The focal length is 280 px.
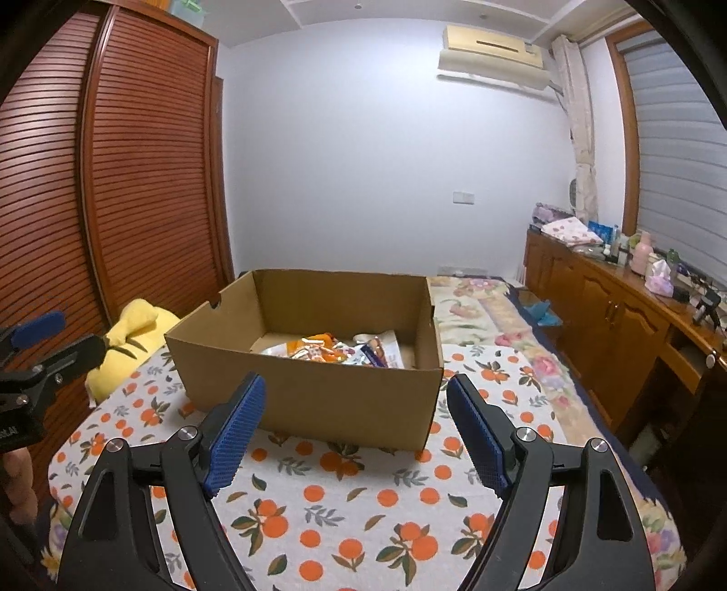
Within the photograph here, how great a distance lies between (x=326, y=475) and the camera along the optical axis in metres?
0.255

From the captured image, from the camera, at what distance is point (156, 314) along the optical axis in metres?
0.641

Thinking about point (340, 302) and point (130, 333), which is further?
point (130, 333)

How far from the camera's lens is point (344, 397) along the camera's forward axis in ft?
0.833

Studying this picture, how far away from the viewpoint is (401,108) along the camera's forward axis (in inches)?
67.24

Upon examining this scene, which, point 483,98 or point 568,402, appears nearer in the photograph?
point 568,402

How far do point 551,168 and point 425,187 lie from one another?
3.731ft

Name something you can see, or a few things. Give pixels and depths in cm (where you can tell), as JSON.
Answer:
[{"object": "orange-print bedspread", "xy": [364, 500], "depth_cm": 22.6}, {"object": "sideboard", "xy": [605, 291]}, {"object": "snack-filled cardboard box", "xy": [318, 391], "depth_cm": 25.6}]

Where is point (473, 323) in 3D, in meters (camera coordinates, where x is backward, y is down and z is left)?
(-1.089, 0.087, -0.491)

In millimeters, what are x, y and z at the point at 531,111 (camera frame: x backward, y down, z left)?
(-1519, -1532, -1418)

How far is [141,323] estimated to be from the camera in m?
0.603

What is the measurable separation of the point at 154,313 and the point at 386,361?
65.1cm

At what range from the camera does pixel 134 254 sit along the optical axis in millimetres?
750

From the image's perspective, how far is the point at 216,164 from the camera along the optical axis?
1.172 metres

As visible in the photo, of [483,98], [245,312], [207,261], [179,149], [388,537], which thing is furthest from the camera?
[483,98]

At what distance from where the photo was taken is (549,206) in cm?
171.7

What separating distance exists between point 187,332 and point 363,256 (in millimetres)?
1993

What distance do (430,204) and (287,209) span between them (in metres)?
1.127
